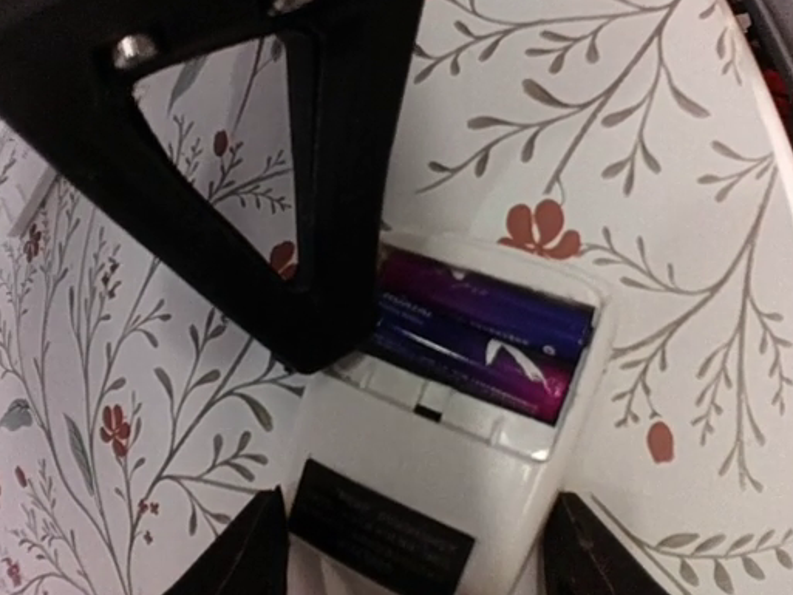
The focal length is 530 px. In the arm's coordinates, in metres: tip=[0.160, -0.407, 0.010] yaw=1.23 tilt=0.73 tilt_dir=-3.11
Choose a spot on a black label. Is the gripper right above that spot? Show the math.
Black label: at (408, 552)
Spot straight below the gripper: (417, 517)
Gap right in the image ≈ 0.002 m
Gap up in the image ≈ -0.005 m
Image right, in the arm's axes = (cos(yaw), sin(yaw)) = (cos(1.23), sin(1.23)) = (0.334, 0.942)
Image up, in the arm's axes = (-sin(yaw), cos(yaw)) = (-0.942, 0.334)
Move = gap right · image right + gap up · image up = 0.002 · (0.334, 0.942) + (-0.005) · (-0.942, 0.334) = (0.005, 0.000) m
Goal = tip + move = (0.160, -0.407) + (0.005, 0.000) = (0.165, -0.407) m
Length of the move = √(0.005² + 0.000²) = 0.005 m
Lined up (within 0.02 m)? 0.005 < 0.02, so yes
